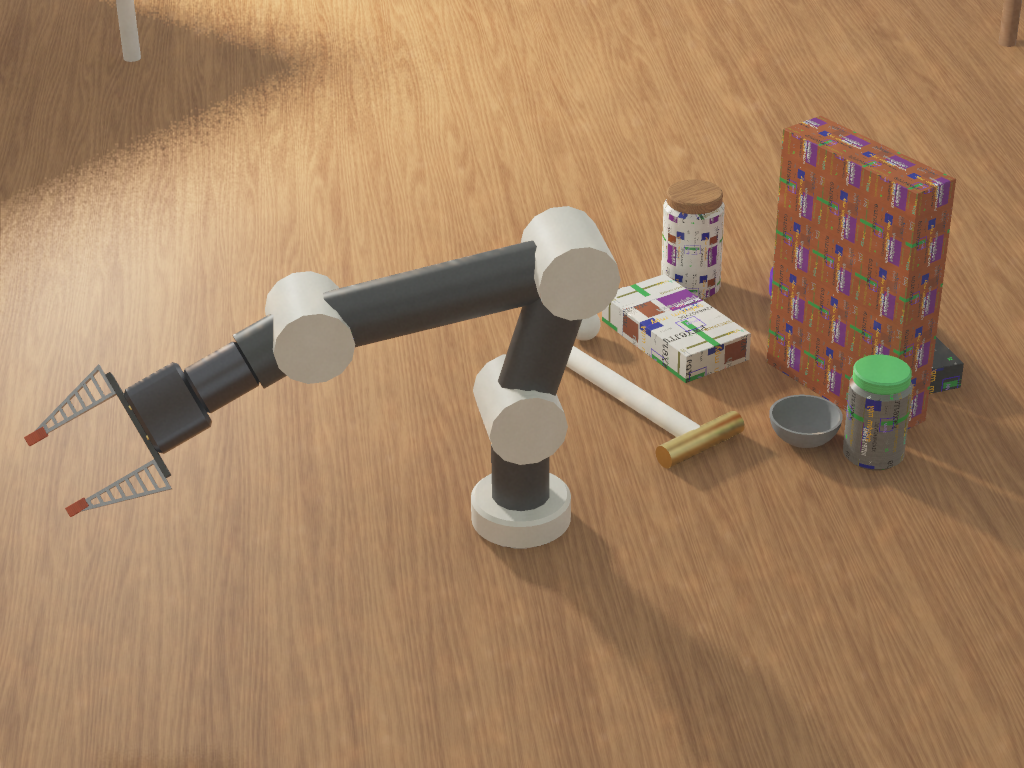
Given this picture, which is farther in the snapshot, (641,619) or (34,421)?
(34,421)

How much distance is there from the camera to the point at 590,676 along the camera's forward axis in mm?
1780

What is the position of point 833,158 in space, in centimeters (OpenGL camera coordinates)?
(34.7, 24.4, -203.0)

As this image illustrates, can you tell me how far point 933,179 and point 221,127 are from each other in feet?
4.067

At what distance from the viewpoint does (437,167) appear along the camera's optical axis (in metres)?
2.703

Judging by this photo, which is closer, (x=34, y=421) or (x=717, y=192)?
(x=34, y=421)

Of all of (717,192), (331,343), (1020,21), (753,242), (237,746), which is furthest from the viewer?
(1020,21)

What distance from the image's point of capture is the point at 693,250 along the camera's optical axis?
2.327 meters

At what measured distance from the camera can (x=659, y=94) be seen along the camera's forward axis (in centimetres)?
290.7

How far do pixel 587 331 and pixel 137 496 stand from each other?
0.654 m

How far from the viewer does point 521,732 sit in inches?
67.61

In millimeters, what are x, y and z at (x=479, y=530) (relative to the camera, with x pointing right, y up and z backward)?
(-34, -153, -1959)

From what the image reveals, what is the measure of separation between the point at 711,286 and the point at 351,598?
717 millimetres

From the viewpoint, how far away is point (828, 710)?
5.698 feet

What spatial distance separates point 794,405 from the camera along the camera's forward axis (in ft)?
6.982

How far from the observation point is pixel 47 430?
1.840 meters

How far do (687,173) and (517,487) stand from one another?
0.885 m
